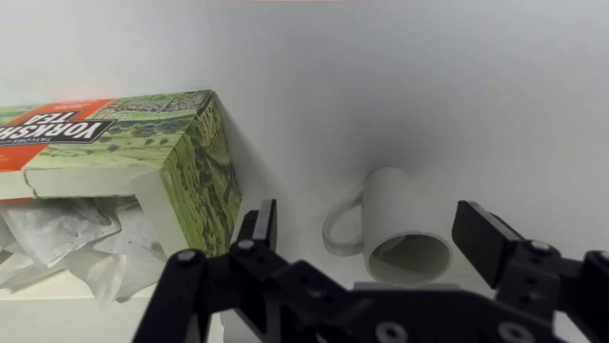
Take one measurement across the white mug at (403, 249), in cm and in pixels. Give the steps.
True size ≈ 10.5 cm
Endpoints: (351, 195), (432, 280)
Size in pixels = √((432 - 351)² + (280 - 195)²) = 117 px
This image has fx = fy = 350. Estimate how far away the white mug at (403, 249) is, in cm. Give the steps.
Depth = focal length · true size / size in pixels = 350 · 10.5 / 117 = 31.4 cm
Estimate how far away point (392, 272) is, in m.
0.299
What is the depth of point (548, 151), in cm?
33.3
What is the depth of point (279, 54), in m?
0.286
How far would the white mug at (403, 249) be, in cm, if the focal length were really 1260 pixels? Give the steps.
Depth = focal length · true size / size in pixels = 1260 · 10.5 / 117 = 113.1 cm
